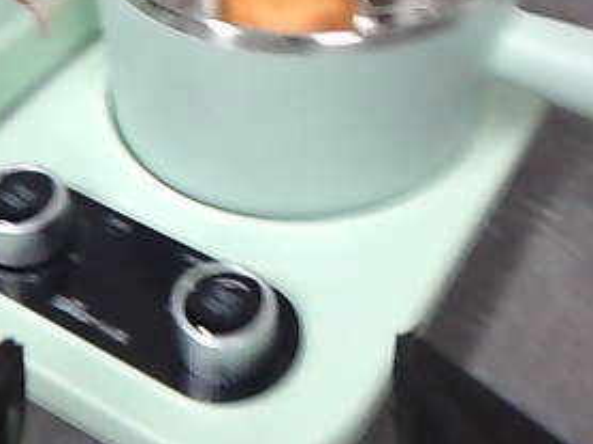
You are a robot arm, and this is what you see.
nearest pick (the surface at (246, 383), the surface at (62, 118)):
The surface at (246, 383).
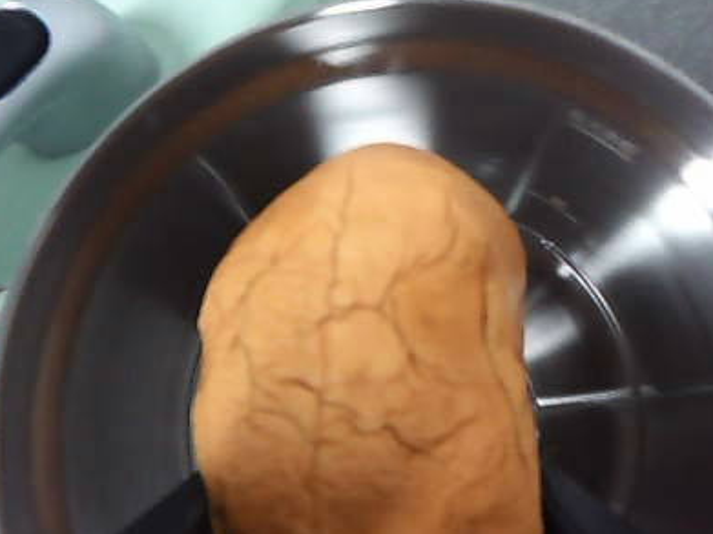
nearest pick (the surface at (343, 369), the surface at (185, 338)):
The surface at (343, 369).
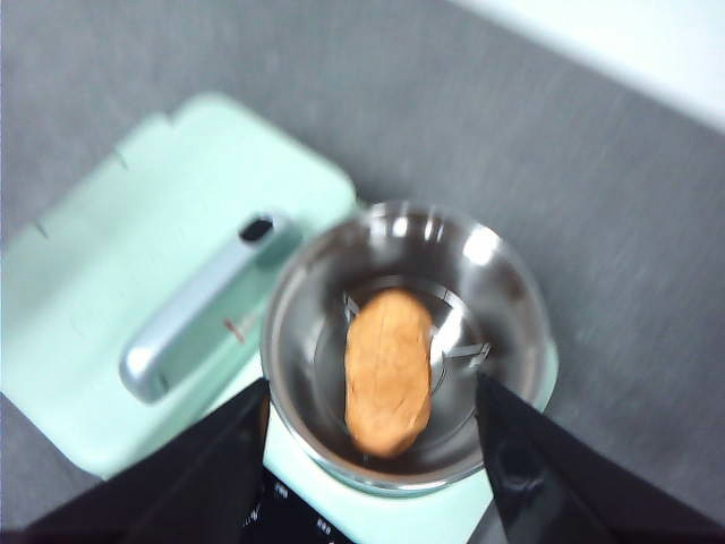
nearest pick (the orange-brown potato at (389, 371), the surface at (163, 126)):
The orange-brown potato at (389, 371).
